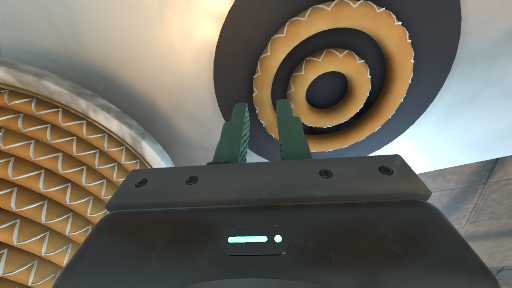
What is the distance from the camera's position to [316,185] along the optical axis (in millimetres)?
67

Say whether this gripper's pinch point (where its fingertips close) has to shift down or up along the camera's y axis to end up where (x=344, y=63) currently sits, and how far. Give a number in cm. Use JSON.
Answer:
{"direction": "up", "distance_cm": 3.7}

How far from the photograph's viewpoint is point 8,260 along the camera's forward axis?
117 mm

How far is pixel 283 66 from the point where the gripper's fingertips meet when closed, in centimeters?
4.6

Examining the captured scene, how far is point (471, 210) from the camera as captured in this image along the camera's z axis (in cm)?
156.3

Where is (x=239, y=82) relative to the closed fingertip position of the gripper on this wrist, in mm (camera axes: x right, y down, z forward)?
(-21, -30, 18)

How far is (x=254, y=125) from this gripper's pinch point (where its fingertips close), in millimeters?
48

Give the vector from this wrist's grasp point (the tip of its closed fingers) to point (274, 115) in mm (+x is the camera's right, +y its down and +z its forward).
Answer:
(12, -1, 26)

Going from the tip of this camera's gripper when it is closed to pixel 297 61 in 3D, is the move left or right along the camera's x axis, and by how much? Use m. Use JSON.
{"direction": "right", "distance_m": 0.030}

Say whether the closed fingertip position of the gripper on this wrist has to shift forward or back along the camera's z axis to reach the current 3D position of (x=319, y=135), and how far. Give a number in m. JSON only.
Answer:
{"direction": "forward", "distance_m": 0.048}

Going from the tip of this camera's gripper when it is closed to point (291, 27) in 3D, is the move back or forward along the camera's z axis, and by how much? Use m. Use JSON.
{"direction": "back", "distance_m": 0.021}

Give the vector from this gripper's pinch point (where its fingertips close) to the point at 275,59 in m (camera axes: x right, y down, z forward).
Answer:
(0.010, -0.040, -0.009)

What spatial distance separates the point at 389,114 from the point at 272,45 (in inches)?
4.91

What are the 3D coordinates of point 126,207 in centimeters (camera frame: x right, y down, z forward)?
(-4.6, 2.3, 6.9)

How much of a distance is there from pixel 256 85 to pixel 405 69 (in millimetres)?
120

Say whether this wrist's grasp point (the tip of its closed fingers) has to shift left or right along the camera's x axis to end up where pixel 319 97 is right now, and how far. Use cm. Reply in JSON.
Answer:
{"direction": "right", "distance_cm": 5.5}

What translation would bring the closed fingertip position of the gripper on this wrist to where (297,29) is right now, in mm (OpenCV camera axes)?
(24, -56, -22)

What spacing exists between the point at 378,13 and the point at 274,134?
0.121m

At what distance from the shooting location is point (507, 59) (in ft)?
0.537

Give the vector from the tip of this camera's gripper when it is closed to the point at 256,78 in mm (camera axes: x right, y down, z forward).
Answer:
(-5, -29, 3)
